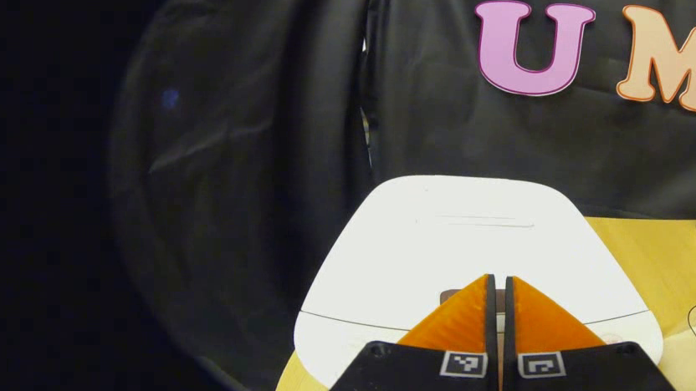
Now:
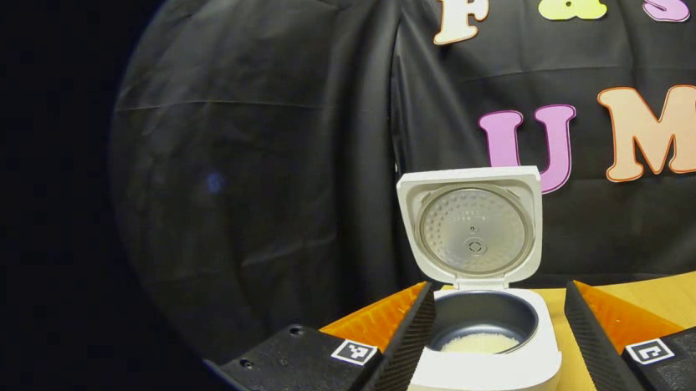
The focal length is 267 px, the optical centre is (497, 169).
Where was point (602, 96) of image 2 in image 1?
[628, 9]
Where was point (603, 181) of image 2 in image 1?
[608, 95]
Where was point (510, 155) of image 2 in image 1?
[507, 46]
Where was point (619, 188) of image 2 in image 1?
[623, 107]
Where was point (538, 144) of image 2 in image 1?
[542, 41]
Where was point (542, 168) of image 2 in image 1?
[542, 66]
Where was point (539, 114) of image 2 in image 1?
[551, 10]
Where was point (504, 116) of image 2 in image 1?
[508, 6]
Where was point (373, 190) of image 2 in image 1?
[331, 69]
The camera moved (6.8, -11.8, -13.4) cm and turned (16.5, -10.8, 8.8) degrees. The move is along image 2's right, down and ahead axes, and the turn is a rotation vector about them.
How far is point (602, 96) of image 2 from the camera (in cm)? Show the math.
In image 1: (628, 9)
Lens distortion: too large to triangulate
Depth ~ 69.6 cm
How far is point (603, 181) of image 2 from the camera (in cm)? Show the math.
In image 1: (608, 95)
Lens distortion: too large to triangulate
Depth ~ 72.8 cm
